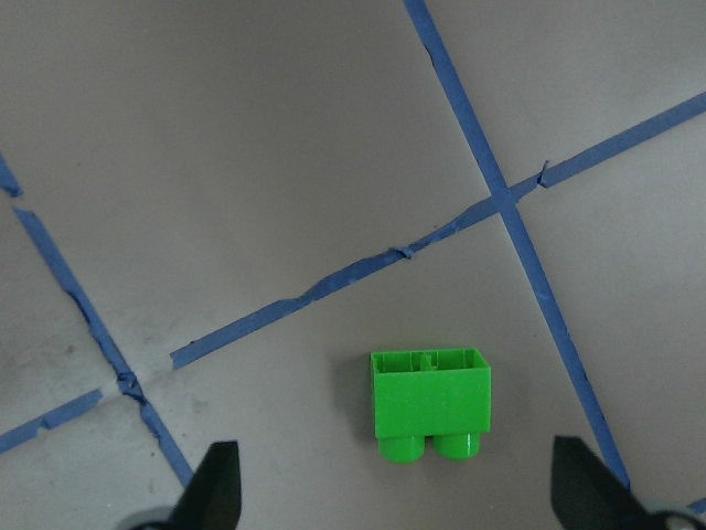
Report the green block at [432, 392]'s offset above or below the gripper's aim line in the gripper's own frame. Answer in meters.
Move the gripper 0.022 m down.
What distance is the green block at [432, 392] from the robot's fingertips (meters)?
Estimated at 0.115 m.
